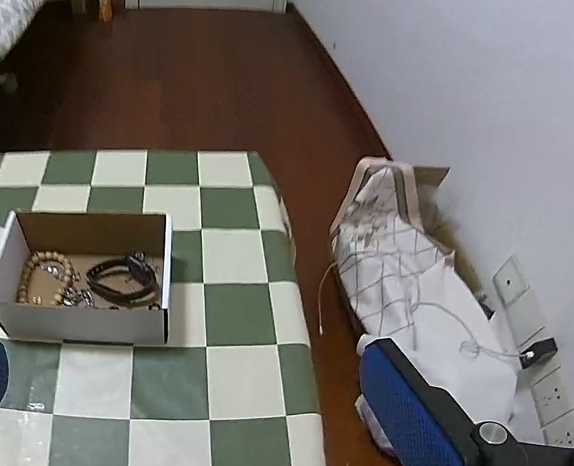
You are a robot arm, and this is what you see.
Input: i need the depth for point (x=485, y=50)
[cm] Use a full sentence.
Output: Point (x=485, y=50) has a depth from the camera of 87.0 cm.
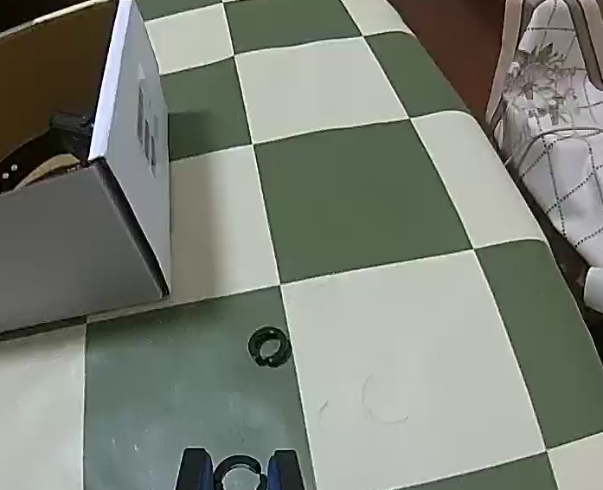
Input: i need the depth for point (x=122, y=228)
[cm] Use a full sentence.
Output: Point (x=122, y=228) has a depth from the camera of 16.3 cm.
